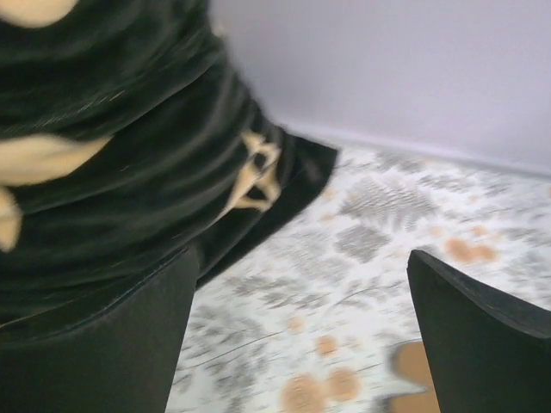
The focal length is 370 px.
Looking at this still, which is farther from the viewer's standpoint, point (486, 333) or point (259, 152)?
point (259, 152)

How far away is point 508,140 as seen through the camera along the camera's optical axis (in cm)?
58.9

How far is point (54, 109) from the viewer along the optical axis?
26.2 centimetres

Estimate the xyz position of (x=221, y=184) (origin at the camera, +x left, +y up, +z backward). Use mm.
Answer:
(51, 21, -362)

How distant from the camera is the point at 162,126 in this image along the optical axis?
0.30 metres

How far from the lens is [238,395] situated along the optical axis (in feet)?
1.05

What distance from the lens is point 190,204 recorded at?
343mm

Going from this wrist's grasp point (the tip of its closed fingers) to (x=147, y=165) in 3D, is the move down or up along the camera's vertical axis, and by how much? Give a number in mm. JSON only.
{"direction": "up", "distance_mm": 53}

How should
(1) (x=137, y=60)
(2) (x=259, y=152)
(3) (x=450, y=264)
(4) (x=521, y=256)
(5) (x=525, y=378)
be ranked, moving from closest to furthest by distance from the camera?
(5) (x=525, y=378) < (1) (x=137, y=60) < (2) (x=259, y=152) < (3) (x=450, y=264) < (4) (x=521, y=256)

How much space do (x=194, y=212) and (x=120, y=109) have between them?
111 millimetres

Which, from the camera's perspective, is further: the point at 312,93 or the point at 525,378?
the point at 312,93

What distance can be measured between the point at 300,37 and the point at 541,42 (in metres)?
0.33

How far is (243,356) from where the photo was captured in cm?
34.2

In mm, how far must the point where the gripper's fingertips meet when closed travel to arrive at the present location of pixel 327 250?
293

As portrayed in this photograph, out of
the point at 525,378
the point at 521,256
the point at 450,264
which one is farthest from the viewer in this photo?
the point at 521,256

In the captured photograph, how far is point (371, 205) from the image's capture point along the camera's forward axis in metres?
0.50

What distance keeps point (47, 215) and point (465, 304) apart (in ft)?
0.94

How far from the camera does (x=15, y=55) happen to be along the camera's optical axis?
0.788 ft

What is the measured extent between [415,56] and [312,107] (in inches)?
6.27

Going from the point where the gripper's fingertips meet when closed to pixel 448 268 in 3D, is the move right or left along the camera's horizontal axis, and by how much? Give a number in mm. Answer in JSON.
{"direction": "right", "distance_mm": 45}

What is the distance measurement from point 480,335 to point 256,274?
0.33 metres

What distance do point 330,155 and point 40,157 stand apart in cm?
36.0

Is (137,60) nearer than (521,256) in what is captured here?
Yes

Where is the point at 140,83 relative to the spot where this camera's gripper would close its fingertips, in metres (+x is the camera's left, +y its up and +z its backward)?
(0.112, 0.112, -0.137)

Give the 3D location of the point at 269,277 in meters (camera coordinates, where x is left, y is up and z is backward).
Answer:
(0.006, -0.076, -0.399)

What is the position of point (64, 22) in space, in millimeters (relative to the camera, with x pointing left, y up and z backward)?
(132, 115, -244)

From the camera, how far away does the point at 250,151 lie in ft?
1.27
